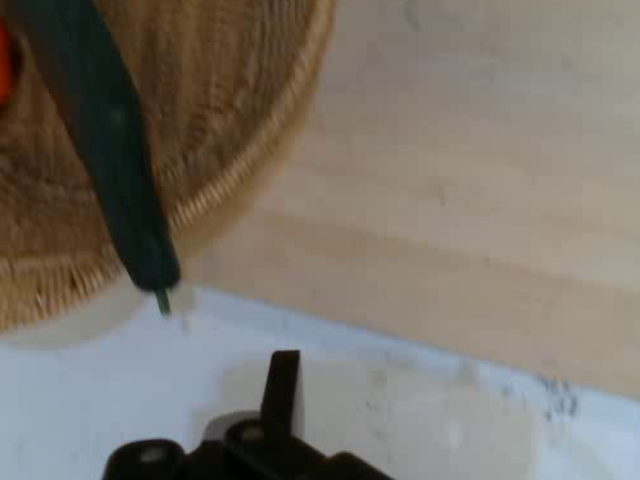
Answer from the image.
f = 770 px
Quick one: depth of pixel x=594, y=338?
Roughly 0.365 m from the viewpoint.
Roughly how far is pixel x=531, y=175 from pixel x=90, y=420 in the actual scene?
approx 0.256 m
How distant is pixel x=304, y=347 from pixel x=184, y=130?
~0.125 m
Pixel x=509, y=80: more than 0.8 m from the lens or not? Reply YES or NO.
NO
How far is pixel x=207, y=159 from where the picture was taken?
I'd say 0.386 m.
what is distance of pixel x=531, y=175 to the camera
0.377 m or so.
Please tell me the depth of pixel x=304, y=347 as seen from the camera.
Estimated at 0.390 m.
